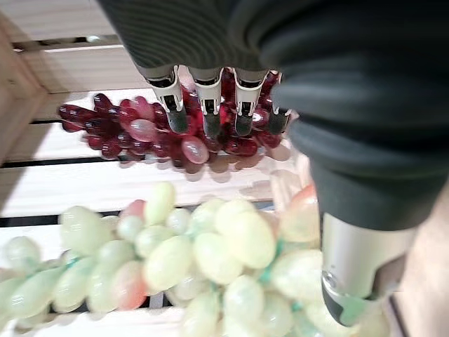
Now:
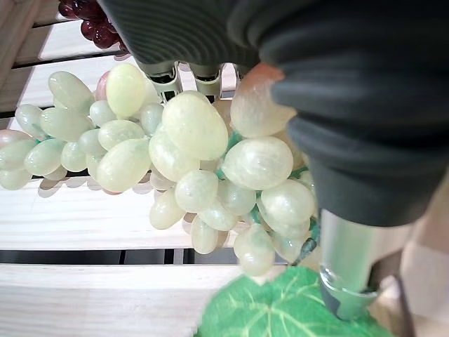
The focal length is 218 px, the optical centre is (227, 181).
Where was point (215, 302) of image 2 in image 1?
out of view
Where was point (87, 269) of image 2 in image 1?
out of view
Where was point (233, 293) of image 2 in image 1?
out of view
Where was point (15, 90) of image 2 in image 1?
[1, 193]
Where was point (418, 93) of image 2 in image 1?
on the gripper
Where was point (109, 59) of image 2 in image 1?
[113, 166]
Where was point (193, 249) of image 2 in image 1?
out of view
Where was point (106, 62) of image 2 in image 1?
[109, 169]
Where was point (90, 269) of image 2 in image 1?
out of view
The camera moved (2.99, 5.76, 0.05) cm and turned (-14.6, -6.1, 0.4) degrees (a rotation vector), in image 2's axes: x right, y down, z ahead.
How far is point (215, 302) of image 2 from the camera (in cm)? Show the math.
Same point in image 1: out of view, so can't triangulate
Depth ≈ 13.1 cm
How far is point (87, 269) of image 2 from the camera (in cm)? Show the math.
Same point in image 1: out of view, so can't triangulate
Depth ≈ 16.7 cm
